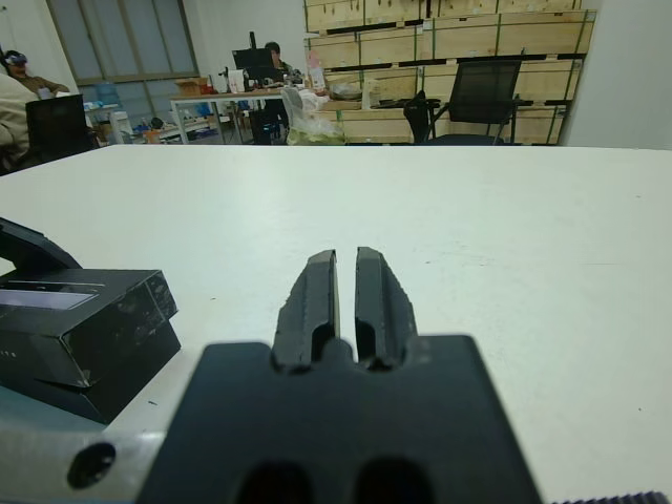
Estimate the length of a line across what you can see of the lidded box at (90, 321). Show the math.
True size: about 7.1 cm
Endpoints: (90, 269), (90, 419)
Apparent size = 419 - 269 = 150 px
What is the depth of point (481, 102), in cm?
199.3
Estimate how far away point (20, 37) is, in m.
2.663
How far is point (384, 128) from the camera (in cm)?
236.4
